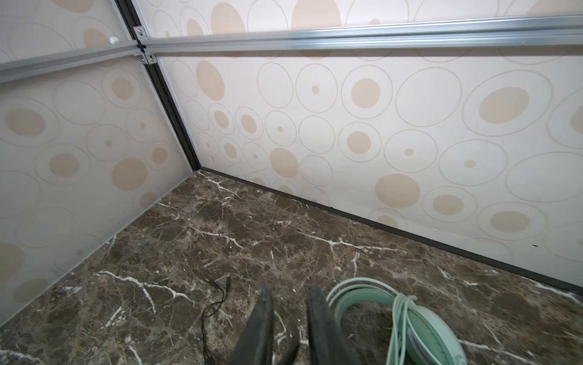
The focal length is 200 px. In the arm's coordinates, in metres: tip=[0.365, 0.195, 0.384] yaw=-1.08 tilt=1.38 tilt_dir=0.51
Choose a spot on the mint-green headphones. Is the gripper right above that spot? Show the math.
Mint-green headphones: at (410, 325)
Spot straight below the gripper: below the image
Error right in the image: about 0.168 m
Error up in the image: about 0.079 m
Image right, in the arm's axes = (cos(yaw), sin(yaw)) = (cos(-1.08), sin(-1.08)) = (0.471, -0.882)
Image up, in the arm's axes = (-sin(yaw), cos(yaw)) = (0.882, 0.471)
Move = error right * image right + error up * image up = 0.168 * (0.471, -0.882) + 0.079 * (0.882, 0.471) = (0.149, -0.111) m
Target = tip + move = (0.365, 0.195) + (0.149, -0.111) = (0.514, 0.084) m
Length of the move = sqrt(0.149^2 + (-0.111)^2) = 0.186 m
Lined up (within 0.02 m)? 0.186 >= 0.02, so no
